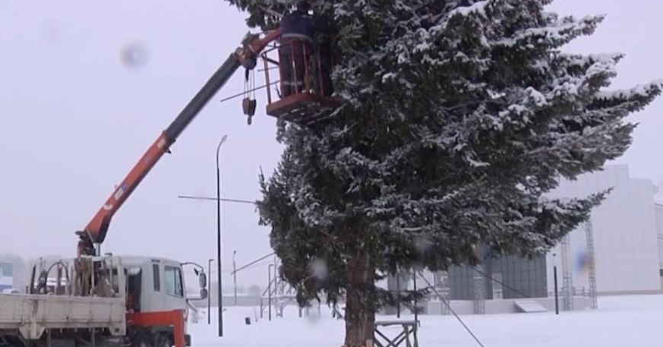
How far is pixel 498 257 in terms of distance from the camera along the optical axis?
1583 cm

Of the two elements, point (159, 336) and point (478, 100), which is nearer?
point (478, 100)

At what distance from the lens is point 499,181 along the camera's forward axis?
13.6 meters

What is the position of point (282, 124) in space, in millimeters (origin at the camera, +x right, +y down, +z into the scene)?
(-913, -925, 15289)

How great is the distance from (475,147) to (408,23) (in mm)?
2264

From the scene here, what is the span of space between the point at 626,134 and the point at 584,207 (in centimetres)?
237

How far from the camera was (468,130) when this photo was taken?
1296 centimetres

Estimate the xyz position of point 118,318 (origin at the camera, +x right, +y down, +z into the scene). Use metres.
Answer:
(-4.56, 3.10, 17.16)

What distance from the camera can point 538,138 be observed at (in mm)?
13404

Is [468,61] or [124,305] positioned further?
[124,305]

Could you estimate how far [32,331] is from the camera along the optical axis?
1429 cm

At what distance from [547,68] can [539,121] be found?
1.36 m

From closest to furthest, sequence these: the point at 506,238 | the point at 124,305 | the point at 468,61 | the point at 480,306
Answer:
1. the point at 468,61
2. the point at 506,238
3. the point at 124,305
4. the point at 480,306

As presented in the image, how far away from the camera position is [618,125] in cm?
1357

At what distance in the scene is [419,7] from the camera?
13626 millimetres

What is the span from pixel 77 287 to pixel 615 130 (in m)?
11.5

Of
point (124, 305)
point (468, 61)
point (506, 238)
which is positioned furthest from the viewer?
point (124, 305)

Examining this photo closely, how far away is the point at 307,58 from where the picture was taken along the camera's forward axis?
14.3m

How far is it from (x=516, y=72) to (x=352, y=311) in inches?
199

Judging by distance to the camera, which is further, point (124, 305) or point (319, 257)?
point (124, 305)

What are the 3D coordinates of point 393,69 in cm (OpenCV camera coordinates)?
(97, -163, 1288)

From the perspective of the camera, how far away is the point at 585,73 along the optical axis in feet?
41.0

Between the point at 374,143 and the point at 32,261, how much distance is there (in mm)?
8826
